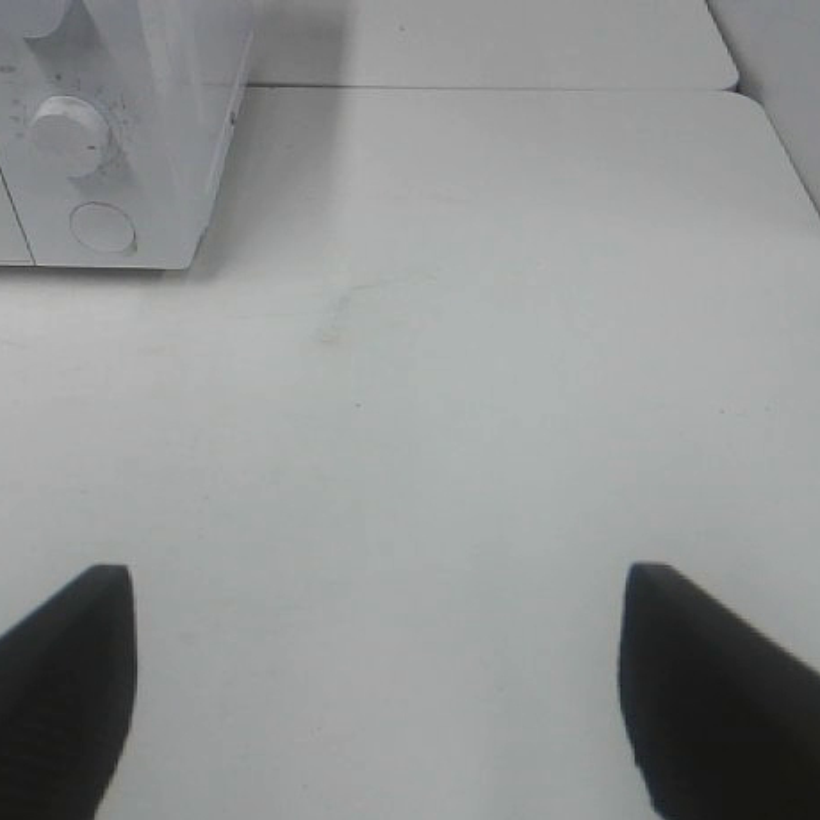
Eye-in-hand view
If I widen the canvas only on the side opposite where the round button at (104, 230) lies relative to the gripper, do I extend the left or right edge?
Right.
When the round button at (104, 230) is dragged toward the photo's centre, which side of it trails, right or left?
Left.
